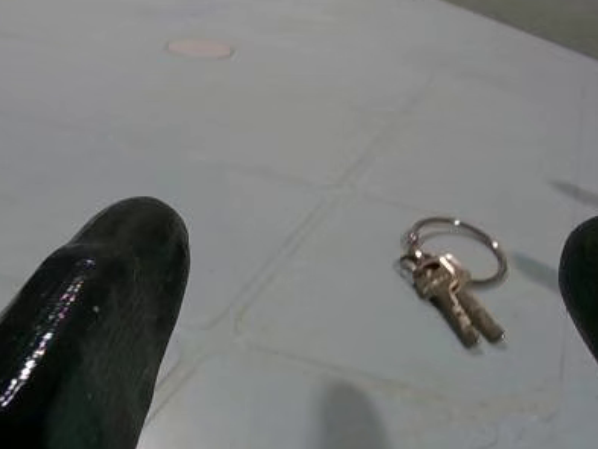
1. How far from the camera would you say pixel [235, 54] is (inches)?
17.8
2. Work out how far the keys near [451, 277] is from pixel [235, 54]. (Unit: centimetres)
28.5
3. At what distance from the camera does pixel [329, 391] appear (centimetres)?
18.6
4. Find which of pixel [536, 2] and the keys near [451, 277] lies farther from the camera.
pixel [536, 2]
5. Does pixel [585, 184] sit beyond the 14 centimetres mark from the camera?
Yes.
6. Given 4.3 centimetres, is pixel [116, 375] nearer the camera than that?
No.
